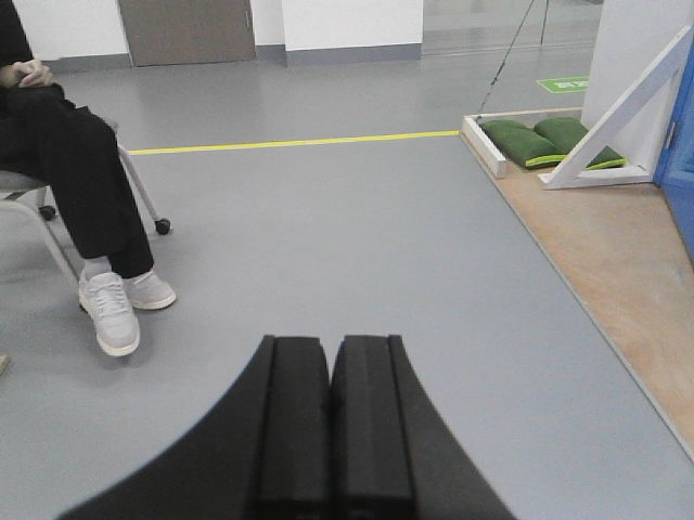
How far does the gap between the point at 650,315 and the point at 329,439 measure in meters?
1.55

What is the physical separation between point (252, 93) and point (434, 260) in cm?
202.9

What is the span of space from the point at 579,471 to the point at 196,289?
1.10 m

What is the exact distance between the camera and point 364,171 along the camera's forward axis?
226.1cm

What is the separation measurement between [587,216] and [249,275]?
114.8 centimetres

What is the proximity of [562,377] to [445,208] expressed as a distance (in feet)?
2.74

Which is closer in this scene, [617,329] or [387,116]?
[617,329]

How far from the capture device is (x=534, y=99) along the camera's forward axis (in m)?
2.97

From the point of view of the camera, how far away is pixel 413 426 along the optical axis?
10.1 centimetres

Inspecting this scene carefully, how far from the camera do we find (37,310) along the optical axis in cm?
157.2

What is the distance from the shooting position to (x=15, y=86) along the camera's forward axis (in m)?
1.27

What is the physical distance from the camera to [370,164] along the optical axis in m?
2.32

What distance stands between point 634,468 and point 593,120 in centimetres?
172.6

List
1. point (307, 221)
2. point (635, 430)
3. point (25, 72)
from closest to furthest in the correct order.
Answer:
point (635, 430), point (25, 72), point (307, 221)

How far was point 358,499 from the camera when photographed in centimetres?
8.3

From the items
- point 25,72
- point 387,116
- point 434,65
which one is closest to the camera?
point 25,72

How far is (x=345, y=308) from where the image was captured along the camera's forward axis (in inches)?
59.38

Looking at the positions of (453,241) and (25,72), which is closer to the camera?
(25,72)

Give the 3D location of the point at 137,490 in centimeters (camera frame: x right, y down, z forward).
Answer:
(-2.9, 3.7, 8.0)

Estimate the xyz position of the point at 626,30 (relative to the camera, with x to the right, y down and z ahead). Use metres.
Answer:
(1.128, -0.796, 2.091)

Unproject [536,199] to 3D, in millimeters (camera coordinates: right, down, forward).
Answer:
(732, -133, 1955)

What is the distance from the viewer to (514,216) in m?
1.90

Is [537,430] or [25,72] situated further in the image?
[25,72]
